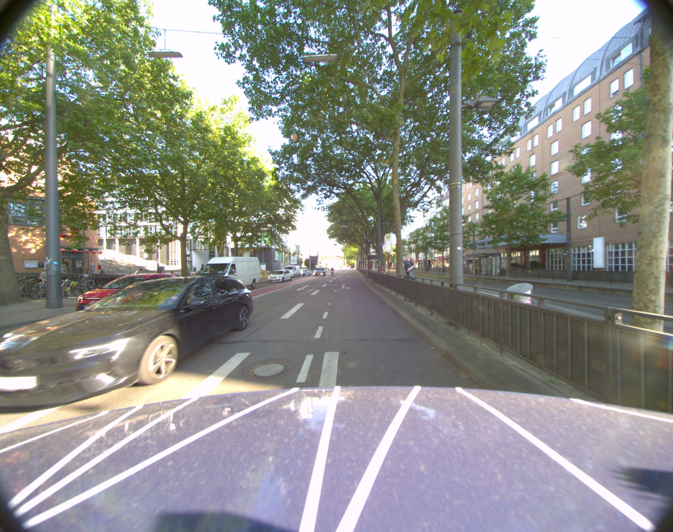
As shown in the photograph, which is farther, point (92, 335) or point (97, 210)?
point (97, 210)

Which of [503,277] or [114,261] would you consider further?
[114,261]

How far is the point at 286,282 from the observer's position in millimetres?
26908

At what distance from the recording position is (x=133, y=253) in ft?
204

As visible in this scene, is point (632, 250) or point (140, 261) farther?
point (140, 261)

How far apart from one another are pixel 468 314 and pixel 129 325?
5452 millimetres

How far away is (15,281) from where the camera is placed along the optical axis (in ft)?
35.3

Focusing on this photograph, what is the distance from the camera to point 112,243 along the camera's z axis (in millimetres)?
62167

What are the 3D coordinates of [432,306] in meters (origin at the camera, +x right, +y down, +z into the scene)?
(2.46, 0.98, 6.17)

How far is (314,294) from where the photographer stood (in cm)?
1449

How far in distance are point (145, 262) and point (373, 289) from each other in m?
64.0

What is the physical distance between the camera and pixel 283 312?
8.89m

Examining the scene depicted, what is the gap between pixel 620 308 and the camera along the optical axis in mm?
8899

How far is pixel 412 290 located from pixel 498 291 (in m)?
10.4

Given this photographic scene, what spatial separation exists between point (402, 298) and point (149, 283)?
10261 mm

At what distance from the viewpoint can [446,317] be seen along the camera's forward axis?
529 cm

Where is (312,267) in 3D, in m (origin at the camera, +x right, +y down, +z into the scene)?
(-8.02, -0.42, 74.46)

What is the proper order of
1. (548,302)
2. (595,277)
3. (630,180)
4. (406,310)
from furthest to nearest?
(595,277) > (630,180) > (548,302) > (406,310)

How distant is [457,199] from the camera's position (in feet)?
16.8

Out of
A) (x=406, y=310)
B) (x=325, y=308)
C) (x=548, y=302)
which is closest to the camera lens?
(x=406, y=310)

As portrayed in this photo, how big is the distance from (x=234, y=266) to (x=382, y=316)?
11667mm

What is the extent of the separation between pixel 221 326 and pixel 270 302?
6796 millimetres

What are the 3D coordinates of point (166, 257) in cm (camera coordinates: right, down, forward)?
(-4471, -280, 6166)
